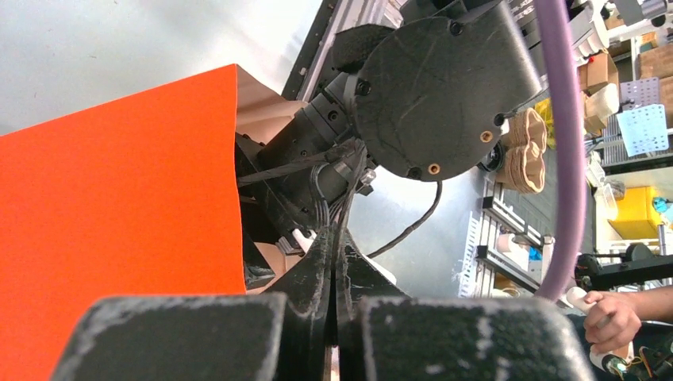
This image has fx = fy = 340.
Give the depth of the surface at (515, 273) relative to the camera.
0.820 meters

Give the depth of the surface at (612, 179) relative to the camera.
4.015 meters

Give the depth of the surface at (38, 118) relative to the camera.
0.339 meters

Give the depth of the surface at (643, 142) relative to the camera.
3.453 meters

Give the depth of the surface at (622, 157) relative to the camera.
3.810 meters

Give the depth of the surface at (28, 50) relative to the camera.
0.343 meters

